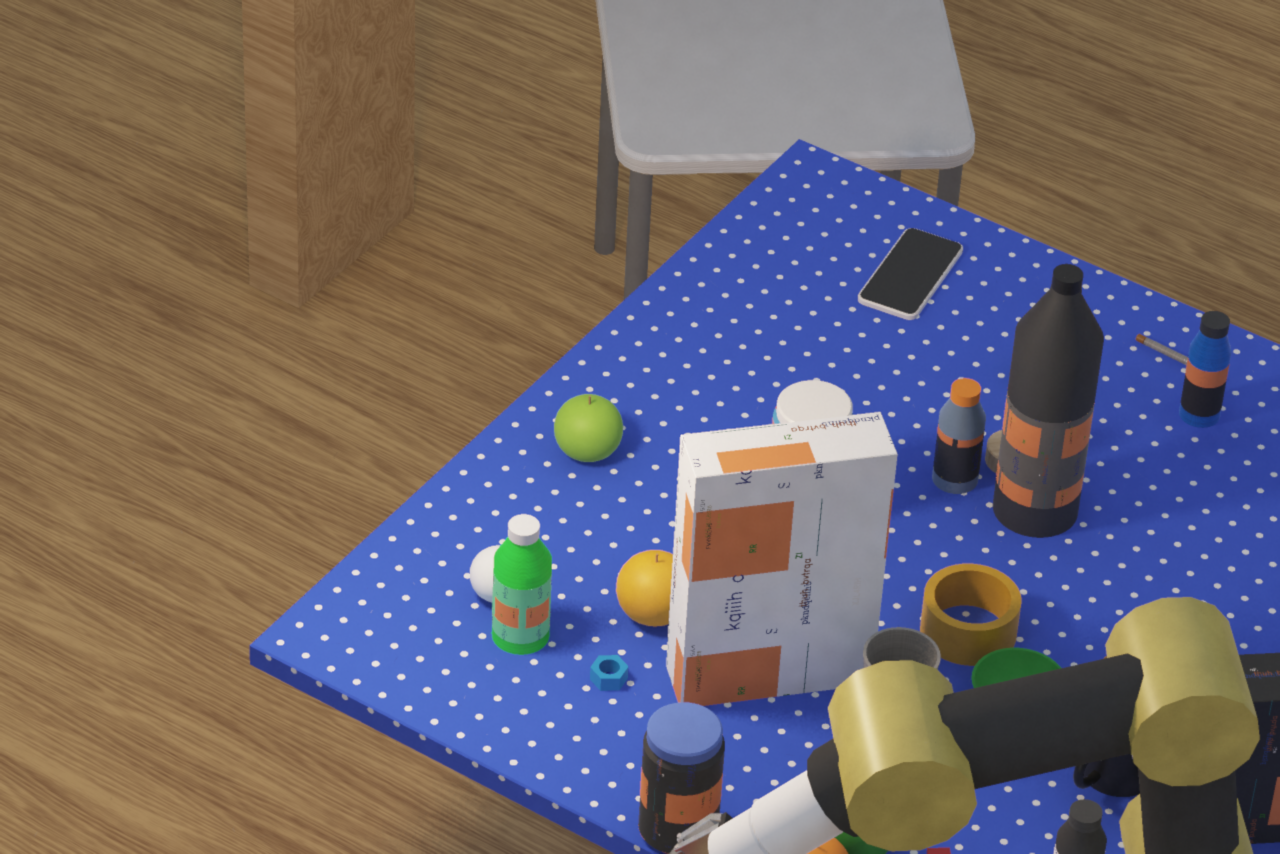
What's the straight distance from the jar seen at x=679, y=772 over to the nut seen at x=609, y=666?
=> 0.9ft
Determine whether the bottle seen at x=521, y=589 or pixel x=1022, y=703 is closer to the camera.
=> Pixel x=1022, y=703
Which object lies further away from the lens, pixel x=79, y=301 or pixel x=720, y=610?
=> Pixel x=79, y=301
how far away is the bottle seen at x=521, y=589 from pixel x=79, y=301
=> 5.3ft
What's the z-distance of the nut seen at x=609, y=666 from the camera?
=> 13.3ft
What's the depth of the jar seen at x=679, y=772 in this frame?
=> 12.5ft
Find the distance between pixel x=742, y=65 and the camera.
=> 17.0ft
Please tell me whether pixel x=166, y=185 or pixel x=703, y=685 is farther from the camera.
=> Pixel x=166, y=185
